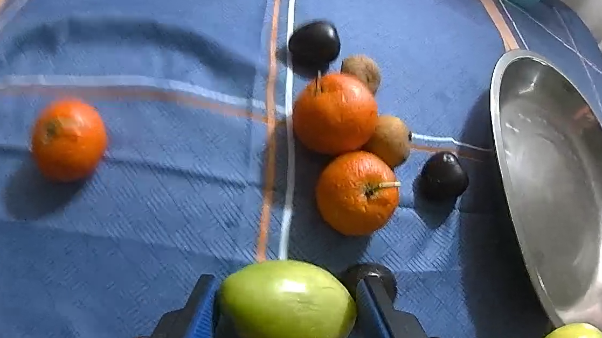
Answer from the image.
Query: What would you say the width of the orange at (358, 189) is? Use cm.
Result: 3.4cm.
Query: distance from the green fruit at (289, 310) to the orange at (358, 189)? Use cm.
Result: 5.7cm.
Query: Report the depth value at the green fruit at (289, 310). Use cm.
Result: 10.2cm.
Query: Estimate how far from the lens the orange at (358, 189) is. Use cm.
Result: 13.2cm.
